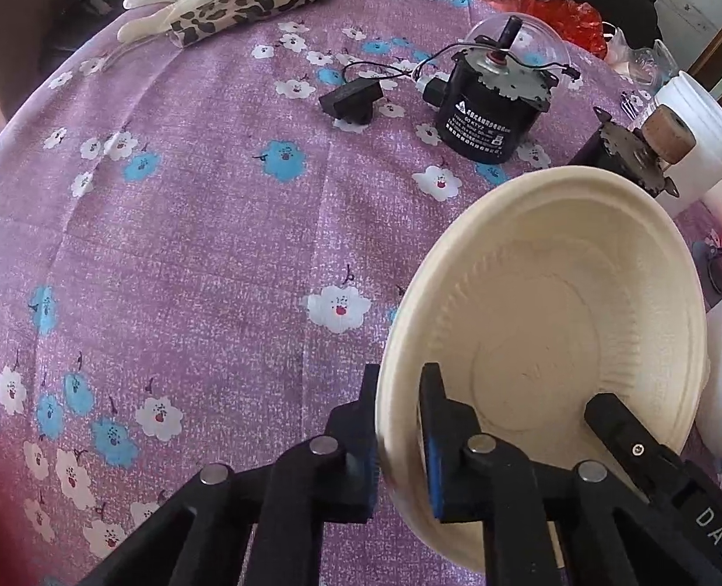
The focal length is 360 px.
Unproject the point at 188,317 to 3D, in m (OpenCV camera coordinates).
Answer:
(-0.074, 0.011, 0.141)

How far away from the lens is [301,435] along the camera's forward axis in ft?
0.429

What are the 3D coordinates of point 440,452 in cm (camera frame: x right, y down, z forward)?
(1.8, 3.8, 7.7)

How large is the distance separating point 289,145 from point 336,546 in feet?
0.641

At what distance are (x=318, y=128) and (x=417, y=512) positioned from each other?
0.194 metres

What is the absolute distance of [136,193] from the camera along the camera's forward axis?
0.159 metres

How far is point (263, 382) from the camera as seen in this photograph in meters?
0.136

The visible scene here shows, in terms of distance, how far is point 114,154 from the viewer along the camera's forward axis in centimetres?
16.6

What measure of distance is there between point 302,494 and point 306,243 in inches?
4.68

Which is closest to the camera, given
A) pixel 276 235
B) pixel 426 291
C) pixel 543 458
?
pixel 426 291

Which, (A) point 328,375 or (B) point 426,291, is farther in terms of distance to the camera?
(A) point 328,375

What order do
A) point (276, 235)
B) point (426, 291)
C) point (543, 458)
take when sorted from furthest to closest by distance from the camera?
point (276, 235) → point (543, 458) → point (426, 291)

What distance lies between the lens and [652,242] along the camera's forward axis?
0.367 feet

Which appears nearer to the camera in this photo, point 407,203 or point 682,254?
point 682,254

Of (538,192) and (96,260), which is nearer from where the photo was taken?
(538,192)

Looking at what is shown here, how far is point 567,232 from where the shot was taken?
0.124m

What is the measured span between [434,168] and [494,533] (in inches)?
7.17

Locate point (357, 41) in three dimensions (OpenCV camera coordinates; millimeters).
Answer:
(-9, -203, 239)

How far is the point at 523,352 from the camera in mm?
134

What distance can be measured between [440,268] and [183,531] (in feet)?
0.302

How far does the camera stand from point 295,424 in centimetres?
13.2

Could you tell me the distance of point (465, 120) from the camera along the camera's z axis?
0.182 meters

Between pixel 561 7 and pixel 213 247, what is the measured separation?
3.408 feet
